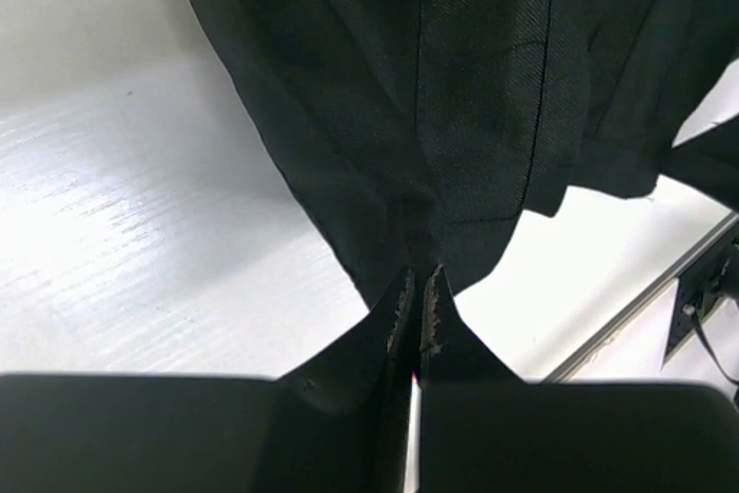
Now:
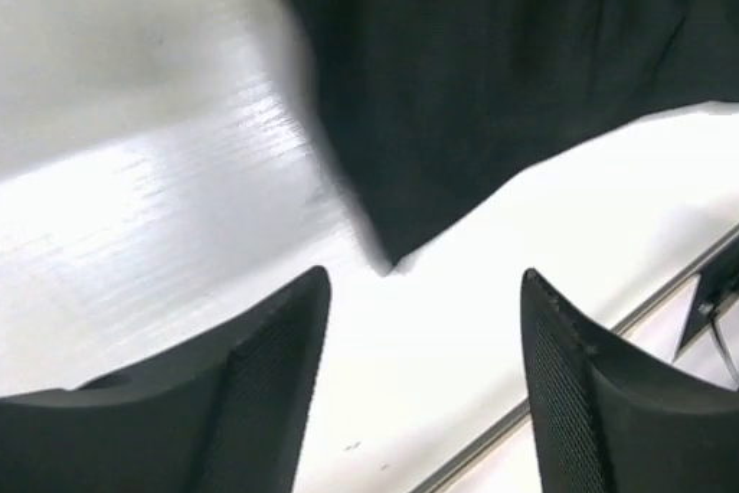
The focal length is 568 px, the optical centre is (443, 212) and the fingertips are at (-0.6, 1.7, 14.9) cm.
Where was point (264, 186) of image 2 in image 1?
[236, 214]
